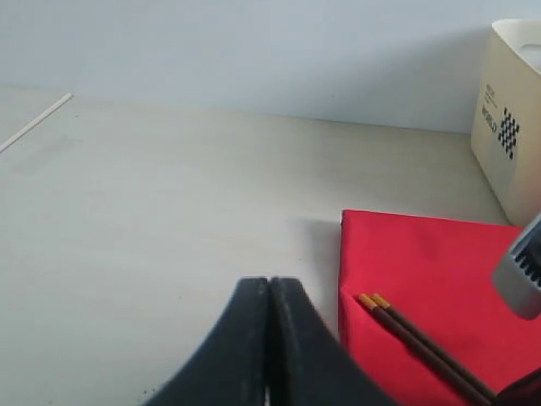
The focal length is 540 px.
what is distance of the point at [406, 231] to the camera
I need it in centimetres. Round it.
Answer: Estimated at 46 cm.
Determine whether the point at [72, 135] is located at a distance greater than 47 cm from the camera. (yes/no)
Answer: Yes.
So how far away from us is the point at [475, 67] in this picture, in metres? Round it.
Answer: Depth: 0.61 m.
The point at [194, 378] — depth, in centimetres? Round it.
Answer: Somewhere near 8 cm.
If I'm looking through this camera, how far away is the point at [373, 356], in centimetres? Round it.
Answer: Roughly 35 cm from the viewpoint.
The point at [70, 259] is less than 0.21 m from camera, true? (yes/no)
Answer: No.
